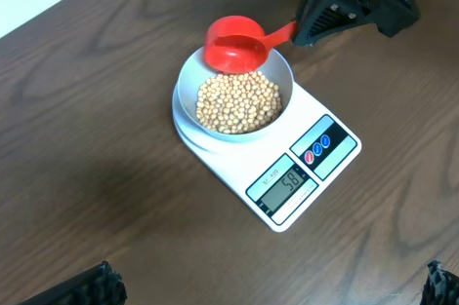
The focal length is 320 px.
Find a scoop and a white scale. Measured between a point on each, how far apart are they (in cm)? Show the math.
Scoop: pixel (238, 45), depth ≈ 32.6 cm
White scale: pixel (279, 169), depth ≈ 36.5 cm
Difference across the image ≈ 13.4 cm
Depth difference = 36.5 − 32.6 = 3.9 cm
Straight-line distance = √(difference across the image² + depth difference²) = √(13.4² + 3.9²) = 14.0 cm
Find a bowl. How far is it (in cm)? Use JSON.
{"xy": [195, 72], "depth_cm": 35.0}
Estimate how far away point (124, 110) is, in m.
0.403
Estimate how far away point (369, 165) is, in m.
0.393
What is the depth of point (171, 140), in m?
0.392
